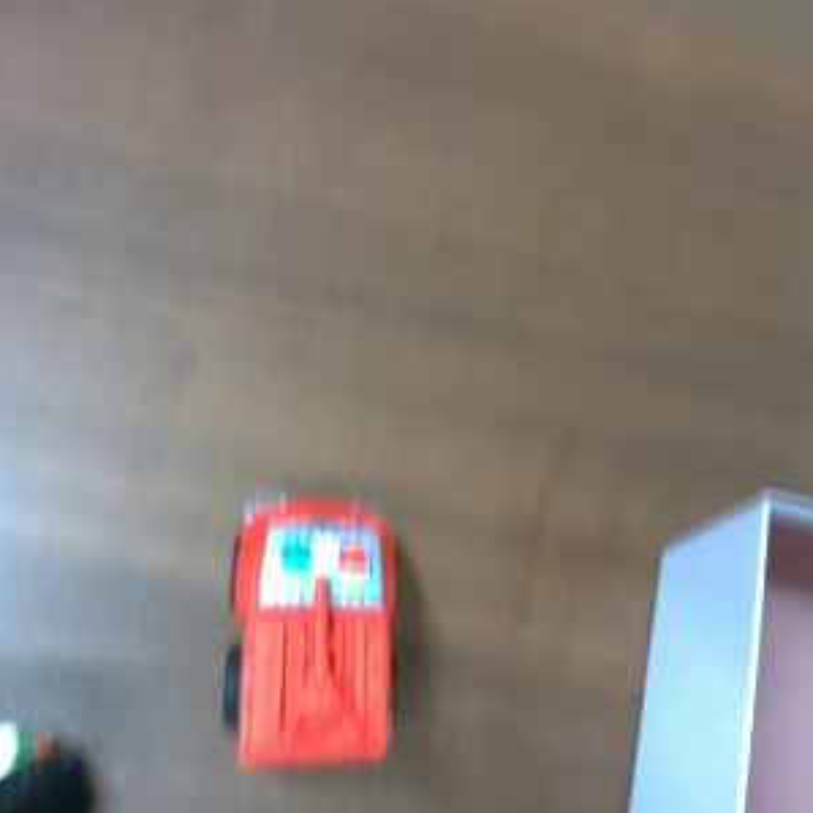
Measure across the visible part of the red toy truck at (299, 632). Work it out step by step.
Physical size ≈ 4.8 cm
Endpoints: (243, 631), (390, 636)
Size in the image = sqrt((390 - 243)^2 + (636 - 631)^2) = 147 px
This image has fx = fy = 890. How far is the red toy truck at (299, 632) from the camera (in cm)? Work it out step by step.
Distance from the camera = focal length * physical size / size in the image = 890 * 4.8 / 147 = 29.1 cm
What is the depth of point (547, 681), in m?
0.376
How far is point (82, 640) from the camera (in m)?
0.333
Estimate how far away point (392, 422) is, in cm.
39.3
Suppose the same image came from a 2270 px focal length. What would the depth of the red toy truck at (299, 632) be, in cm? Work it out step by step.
Distance from the camera = focal length * physical size / size in the image = 2270 * 4.8 / 147 = 74.1 cm
